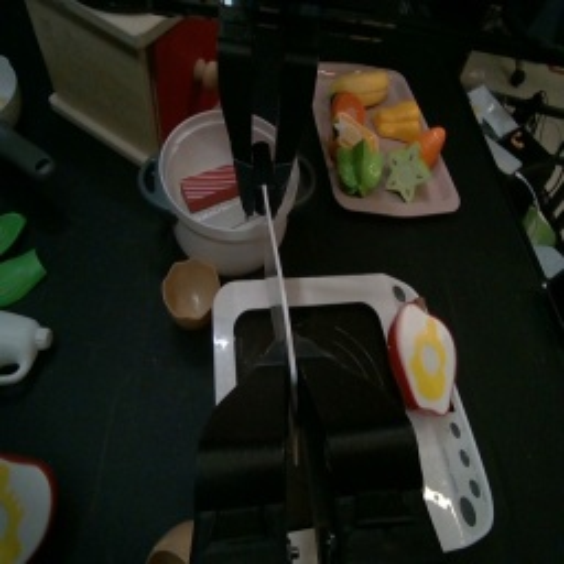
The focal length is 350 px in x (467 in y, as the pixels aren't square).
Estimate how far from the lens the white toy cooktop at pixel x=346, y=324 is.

Around 0.252 meters.

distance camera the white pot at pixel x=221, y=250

Around 0.244 meters.

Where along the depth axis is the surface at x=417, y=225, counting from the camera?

Around 0.321 meters.

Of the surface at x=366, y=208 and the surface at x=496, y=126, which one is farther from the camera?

The surface at x=496, y=126.

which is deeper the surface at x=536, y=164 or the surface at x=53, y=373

The surface at x=536, y=164.

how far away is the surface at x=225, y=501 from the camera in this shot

Around 0.069 meters.

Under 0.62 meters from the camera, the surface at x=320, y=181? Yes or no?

Yes.

